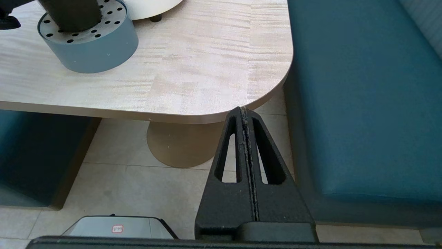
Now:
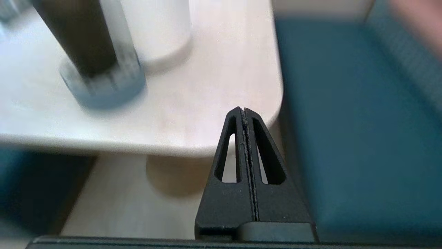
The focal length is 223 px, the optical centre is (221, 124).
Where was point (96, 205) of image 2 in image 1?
[98, 174]
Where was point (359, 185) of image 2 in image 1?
[366, 154]
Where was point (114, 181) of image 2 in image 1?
[115, 150]
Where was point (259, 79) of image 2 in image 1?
[266, 36]
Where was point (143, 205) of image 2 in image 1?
[145, 174]
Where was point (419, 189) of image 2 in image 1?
[428, 158]
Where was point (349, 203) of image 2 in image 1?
[354, 172]
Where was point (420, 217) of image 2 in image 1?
[426, 185]
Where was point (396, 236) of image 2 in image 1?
[399, 204]
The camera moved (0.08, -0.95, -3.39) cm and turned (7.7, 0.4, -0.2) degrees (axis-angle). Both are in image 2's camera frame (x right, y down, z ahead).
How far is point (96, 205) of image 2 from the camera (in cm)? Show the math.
Same point in image 1: (98, 174)
Lens distortion: small
Without the rotation = (98, 174) rotated by (-7.7, -0.4, 0.2) degrees = (91, 206)
Parallax in x = 91 - 96 = -5 px, too small to triangulate
Depth ≈ 99.1 cm
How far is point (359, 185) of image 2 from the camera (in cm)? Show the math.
Same point in image 1: (366, 154)
Lens distortion: small
Without the rotation = (366, 154) rotated by (-7.7, -0.4, 0.2) degrees = (368, 186)
Parallax in x = 368 - 359 = 9 px, too small to triangulate
Depth ≈ 61.9 cm
